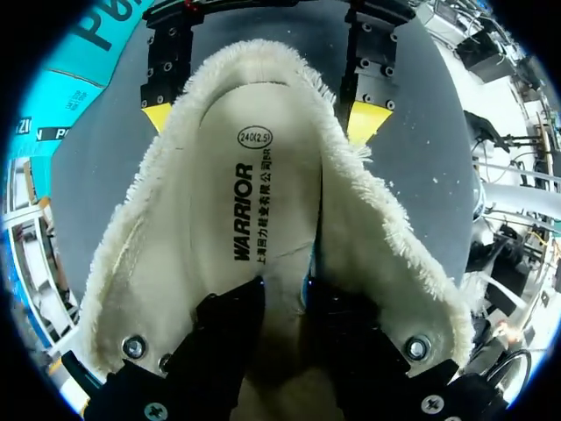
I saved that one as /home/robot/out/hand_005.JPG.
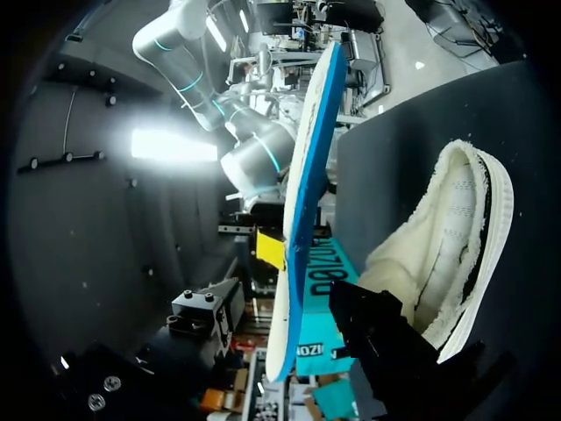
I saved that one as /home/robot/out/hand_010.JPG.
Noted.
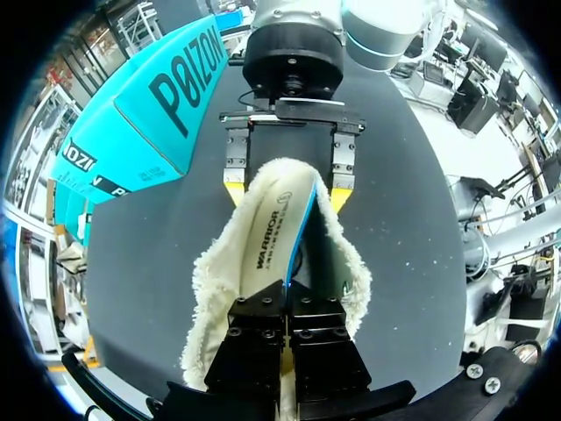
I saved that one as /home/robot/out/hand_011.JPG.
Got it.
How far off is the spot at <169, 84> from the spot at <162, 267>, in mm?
about 235mm
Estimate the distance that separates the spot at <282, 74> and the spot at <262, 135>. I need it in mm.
about 142mm
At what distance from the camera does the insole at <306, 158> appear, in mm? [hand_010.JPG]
about 74mm
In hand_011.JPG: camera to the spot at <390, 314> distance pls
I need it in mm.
about 152mm
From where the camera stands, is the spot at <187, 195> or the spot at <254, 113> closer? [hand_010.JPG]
the spot at <254, 113>
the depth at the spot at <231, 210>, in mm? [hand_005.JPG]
about 91mm
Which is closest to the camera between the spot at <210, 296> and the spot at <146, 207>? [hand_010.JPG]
the spot at <210, 296>
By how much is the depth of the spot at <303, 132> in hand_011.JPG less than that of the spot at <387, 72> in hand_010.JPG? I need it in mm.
893mm
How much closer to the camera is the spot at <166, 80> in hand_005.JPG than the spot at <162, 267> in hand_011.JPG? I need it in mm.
140mm
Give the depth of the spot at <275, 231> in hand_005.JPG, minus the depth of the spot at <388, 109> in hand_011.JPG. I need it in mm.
-148mm
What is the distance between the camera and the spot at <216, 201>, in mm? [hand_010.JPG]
about 4340mm
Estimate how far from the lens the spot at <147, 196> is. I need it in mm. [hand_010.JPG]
about 2123mm
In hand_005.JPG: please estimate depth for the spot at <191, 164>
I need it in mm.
about 79mm
